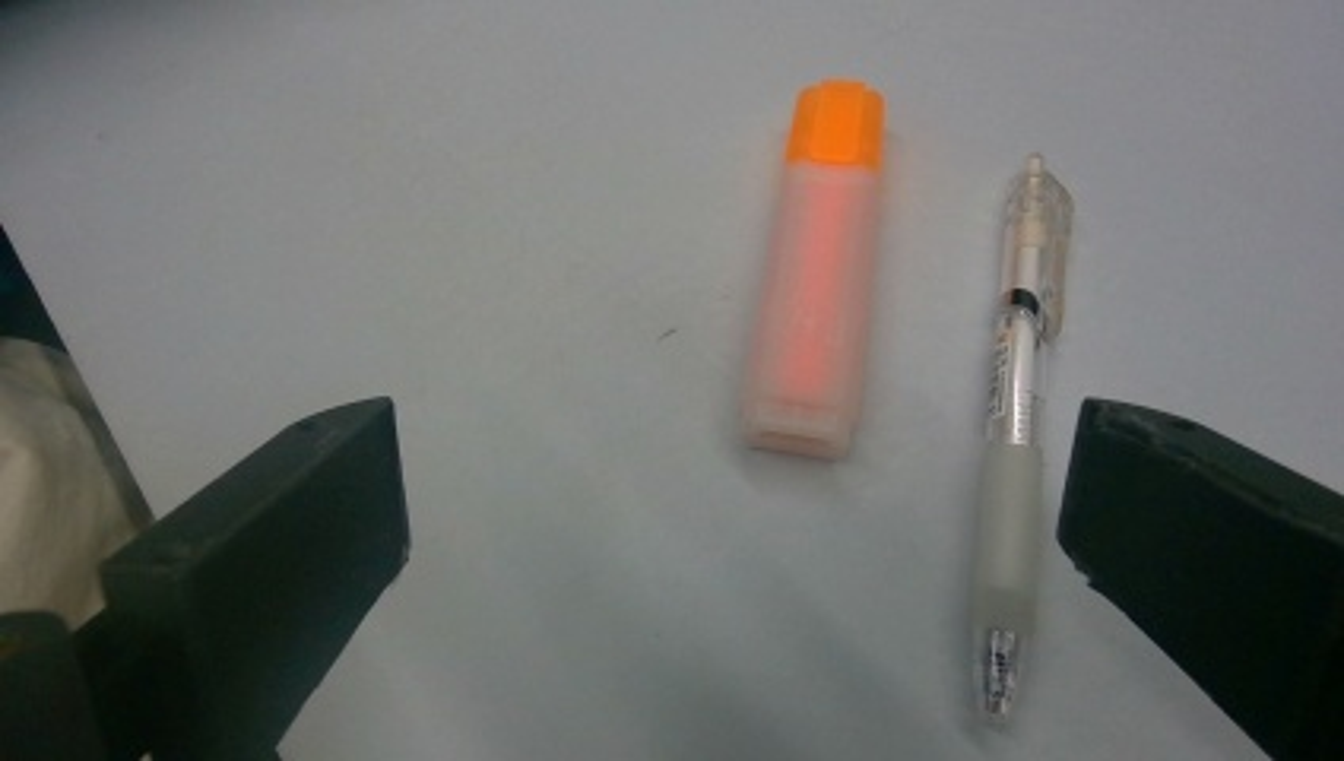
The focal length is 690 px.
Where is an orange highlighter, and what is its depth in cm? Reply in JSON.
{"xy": [816, 267], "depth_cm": 16.4}
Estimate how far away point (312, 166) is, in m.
0.222
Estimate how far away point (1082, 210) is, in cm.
18.7
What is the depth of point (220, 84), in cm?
25.3
